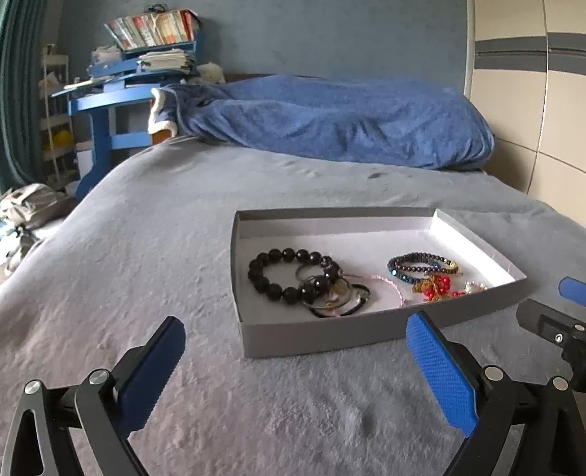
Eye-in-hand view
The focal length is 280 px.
camera depth of point (88, 207) (cm): 38.1
depth reading for point (240, 48) (cm): 142.3
distance from camera to point (298, 329) (cm): 16.7
